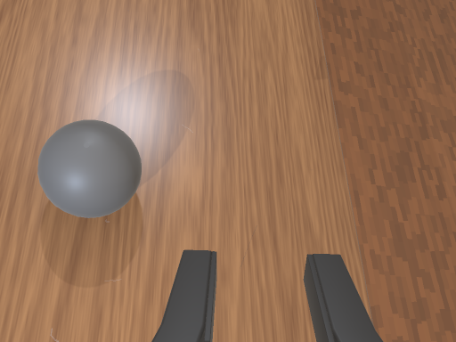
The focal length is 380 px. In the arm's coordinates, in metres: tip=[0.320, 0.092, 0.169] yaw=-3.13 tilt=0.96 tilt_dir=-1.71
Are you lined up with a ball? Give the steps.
Ball: at (89, 168)
Going straight down, the gripper lands at: (203, 305)
Error right in the image ≈ -0.071 m
Error up in the image ≈ 0.057 m
Image right, in the arm's axes = (cos(yaw), sin(yaw)) = (cos(-3.13), sin(-3.13)) = (-1.000, -0.012)
Image up, in the arm's axes = (-sin(yaw), cos(yaw)) = (0.012, -1.000)
Move = error right * image right + error up * image up = -0.071 * (-1.000, -0.012) + 0.057 * (0.012, -1.000) = (0.072, -0.056) m
New position = tip + move = (0.320, 0.092) + (0.072, -0.056) = (0.392, 0.036) m
Distance to move = sqrt(0.072^2 + (-0.056)^2) = 0.091 m
Lined up (within 0.02 m)? 0.091 >= 0.02, so no
